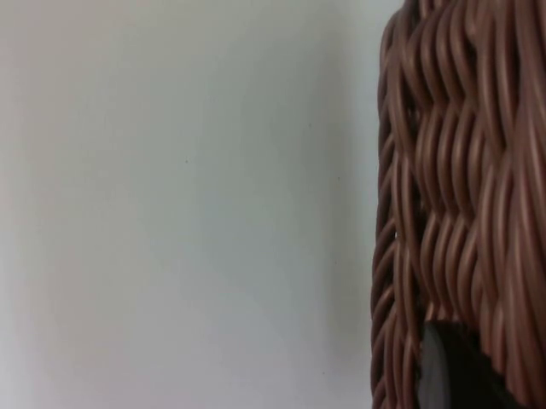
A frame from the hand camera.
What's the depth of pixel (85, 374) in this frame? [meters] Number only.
0.287
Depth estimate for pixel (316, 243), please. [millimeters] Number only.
359
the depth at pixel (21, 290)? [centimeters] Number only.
27.3
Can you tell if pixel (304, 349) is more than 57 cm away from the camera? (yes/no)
No.
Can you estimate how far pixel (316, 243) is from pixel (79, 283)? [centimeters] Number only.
15.4
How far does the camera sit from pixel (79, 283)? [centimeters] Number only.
28.7
